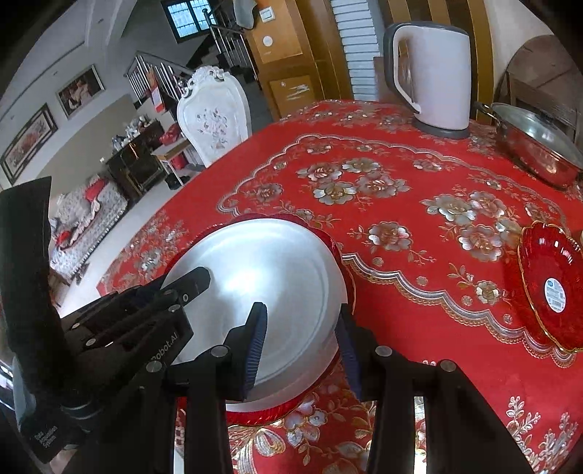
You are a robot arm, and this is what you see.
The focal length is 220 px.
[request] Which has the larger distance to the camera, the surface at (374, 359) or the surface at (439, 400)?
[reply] the surface at (374, 359)
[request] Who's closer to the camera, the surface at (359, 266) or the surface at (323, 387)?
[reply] the surface at (323, 387)
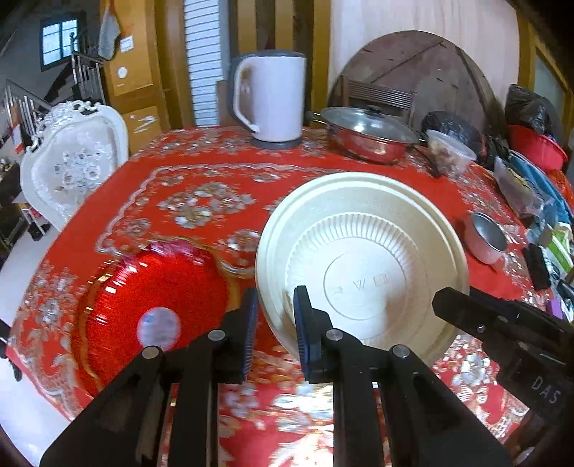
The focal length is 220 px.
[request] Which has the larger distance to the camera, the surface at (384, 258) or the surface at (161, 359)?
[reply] the surface at (384, 258)
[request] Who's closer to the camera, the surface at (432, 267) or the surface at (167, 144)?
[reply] the surface at (432, 267)
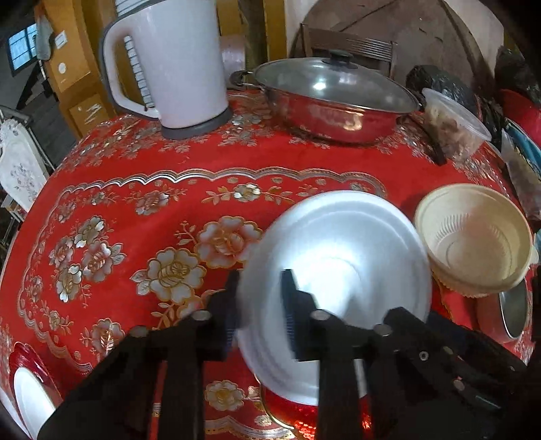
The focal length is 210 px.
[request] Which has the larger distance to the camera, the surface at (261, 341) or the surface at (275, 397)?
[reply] the surface at (275, 397)
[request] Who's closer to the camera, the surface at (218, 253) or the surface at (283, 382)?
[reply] the surface at (283, 382)
